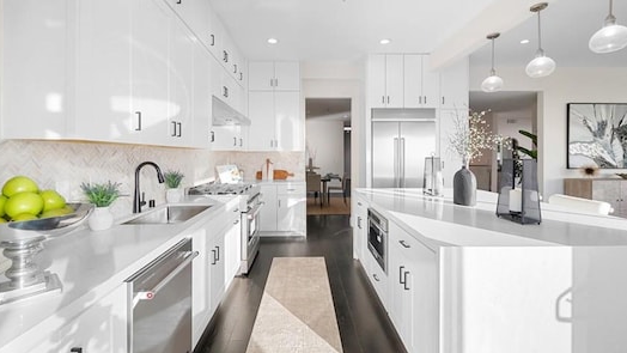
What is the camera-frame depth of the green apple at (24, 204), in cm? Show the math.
Edges: (4, 207), (43, 202)
Physical size parallel to the image plane ≈ 13.1 cm
Size in the image = sqrt((43 - 4)^2 + (207 - 202)^2) = 39 px
Focal length ≈ 290 px
Distance from the camera = focal length * physical size / size in the image = 290 * 13.1 / 39 = 97.4 cm
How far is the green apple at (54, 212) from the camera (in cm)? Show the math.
Edges: (40, 217), (72, 207)
Physical size parallel to the image plane ≈ 11.7 cm
Size in the image = sqrt((72 - 40)^2 + (217 - 207)^2) = 34 px
Distance from the camera = focal length * physical size / size in the image = 290 * 11.7 / 34 = 99.8 cm
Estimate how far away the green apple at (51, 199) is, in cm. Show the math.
Edges: (42, 205), (66, 201)
Physical size parallel to the image plane ≈ 8.4 cm
Size in the image = sqrt((66 - 42)^2 + (205 - 201)^2) = 24 px
Distance from the camera = focal length * physical size / size in the image = 290 * 8.4 / 24 = 101.5 cm
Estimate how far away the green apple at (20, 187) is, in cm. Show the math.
Edges: (1, 193), (38, 186)
Physical size parallel to the image plane ≈ 13.3 cm
Size in the image = sqrt((38 - 1)^2 + (193 - 186)^2) = 38 px
Distance from the camera = focal length * physical size / size in the image = 290 * 13.3 / 38 = 101.5 cm
